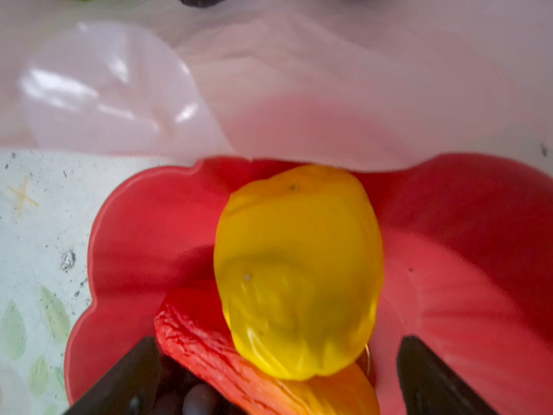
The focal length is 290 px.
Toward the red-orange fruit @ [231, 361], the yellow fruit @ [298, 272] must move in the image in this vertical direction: down.
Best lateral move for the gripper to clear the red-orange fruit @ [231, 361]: right.
